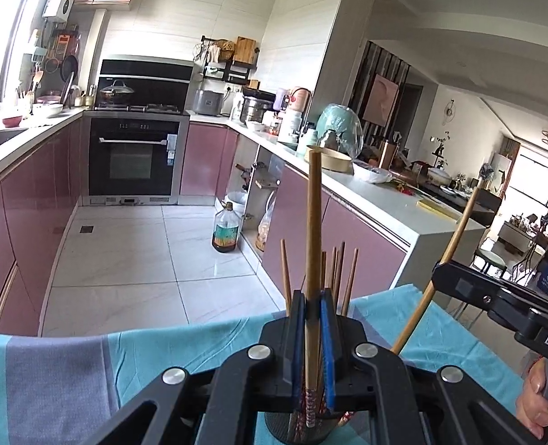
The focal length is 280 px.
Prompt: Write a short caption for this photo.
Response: A black robot gripper reaches over a cup of thin sticks on a table, with a kitchen behind it.

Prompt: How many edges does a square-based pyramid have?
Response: A square-based pyramid has eight edges.

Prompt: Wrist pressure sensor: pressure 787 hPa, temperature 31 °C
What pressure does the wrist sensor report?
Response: 787 hPa

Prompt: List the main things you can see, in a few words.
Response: gripper, wooden sticks, black cup, tablecloth, oven, cabinets, counter, bottle

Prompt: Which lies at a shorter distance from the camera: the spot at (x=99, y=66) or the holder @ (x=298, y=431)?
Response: Of the spot at (x=99, y=66) and the holder @ (x=298, y=431), the shallower in depth is the holder @ (x=298, y=431).

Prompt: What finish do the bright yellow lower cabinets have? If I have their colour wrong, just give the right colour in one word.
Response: Purple

